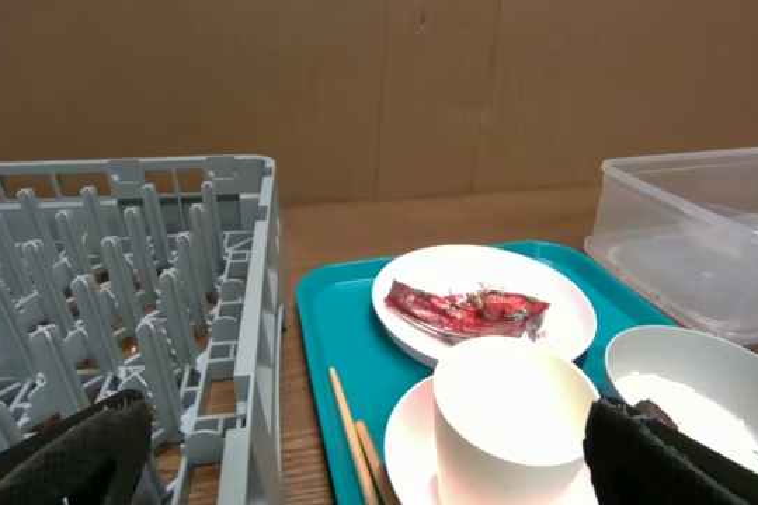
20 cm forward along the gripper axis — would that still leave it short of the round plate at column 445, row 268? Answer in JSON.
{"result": true}

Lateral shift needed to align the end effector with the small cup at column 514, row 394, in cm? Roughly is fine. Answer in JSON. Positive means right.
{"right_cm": 7}

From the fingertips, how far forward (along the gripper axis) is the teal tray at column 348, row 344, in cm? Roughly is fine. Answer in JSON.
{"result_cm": 23}

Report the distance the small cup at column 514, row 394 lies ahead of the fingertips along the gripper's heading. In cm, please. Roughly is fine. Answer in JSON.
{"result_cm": 9}

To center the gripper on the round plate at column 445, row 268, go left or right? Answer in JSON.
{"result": "right"}

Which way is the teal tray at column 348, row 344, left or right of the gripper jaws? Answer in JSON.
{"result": "left"}

